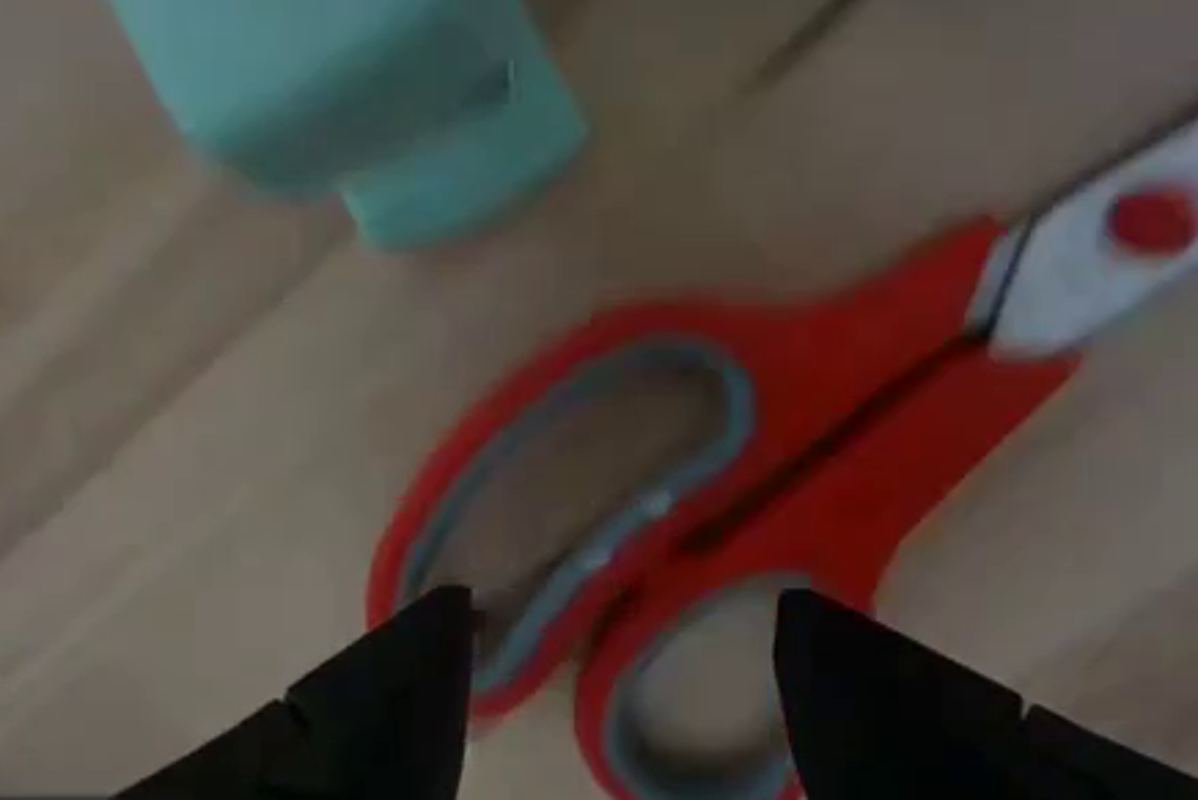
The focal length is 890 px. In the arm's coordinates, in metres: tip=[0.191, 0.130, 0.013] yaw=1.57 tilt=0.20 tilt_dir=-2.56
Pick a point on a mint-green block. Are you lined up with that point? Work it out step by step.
Mint-green block: pixel (358, 86)
Where the gripper would land: (638, 591)
Gap right in the image: about -0.024 m
Gap up in the image: about 0.058 m
Image right, in the arm's axes = (cos(yaw), sin(yaw)) = (cos(1.57), sin(1.57)) = (0.001, 1.000)
Image up, in the arm's axes = (-sin(yaw), cos(yaw)) = (-1.000, 0.001)
Move = gap right * image right + gap up * image up = -0.024 * (0.001, 1.000) + 0.058 * (-1.000, 0.001) = (-0.058, -0.024) m
Target = tip + move = (0.191, 0.130) + (-0.058, -0.024) = (0.133, 0.106) m
Length of the move = sqrt((-0.058)^2 + (-0.024)^2) = 0.063 m
Lined up (within 0.02 m)? 0.063 >= 0.02, so no
